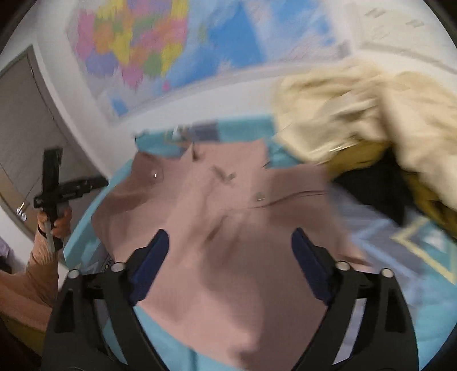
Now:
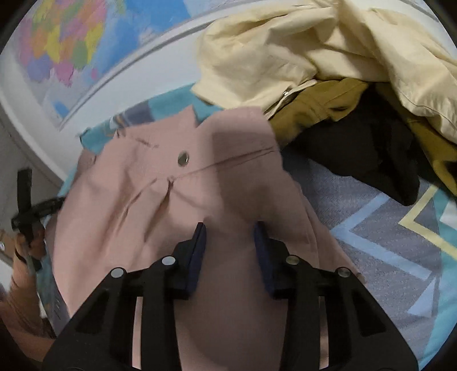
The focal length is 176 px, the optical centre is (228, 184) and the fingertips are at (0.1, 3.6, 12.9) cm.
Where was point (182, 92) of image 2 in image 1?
[250, 122]
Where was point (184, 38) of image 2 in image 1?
[259, 80]
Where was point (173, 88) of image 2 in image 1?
[242, 117]
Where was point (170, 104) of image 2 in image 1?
[238, 131]
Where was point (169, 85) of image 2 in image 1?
[239, 114]
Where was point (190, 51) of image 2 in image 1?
[262, 91]
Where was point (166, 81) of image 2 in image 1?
[237, 110]
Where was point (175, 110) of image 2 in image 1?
[242, 137]
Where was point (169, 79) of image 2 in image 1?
[240, 109]
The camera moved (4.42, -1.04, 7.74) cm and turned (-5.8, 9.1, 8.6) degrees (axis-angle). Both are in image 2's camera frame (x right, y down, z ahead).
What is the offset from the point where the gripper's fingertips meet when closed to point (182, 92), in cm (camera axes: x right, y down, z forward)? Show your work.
In image 1: (250, 122)
Lens distortion: too large to triangulate
Estimated depth ≈ 25.9 cm
Right of the camera ≈ -7.7 cm
Down from the camera ≈ -15.3 cm
Offset = (right, down, depth) - fingertips = (-7.7, -15.3, 25.9) - (0.1, 3.6, 12.9) = (-7.8, -18.9, 13.0) cm
Between the fingers? no
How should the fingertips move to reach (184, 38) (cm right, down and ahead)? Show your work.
In image 1: (259, 80)
Lens distortion: too large to triangulate
Estimated depth ≈ 18.3 cm
Right of the camera ≈ -6.4 cm
Down from the camera ≈ -21.1 cm
Offset = (right, down, depth) - fingertips = (-6.4, -21.1, 18.3) - (0.1, 3.6, 12.9) = (-6.5, -24.7, 5.4) cm
Between the fingers? no
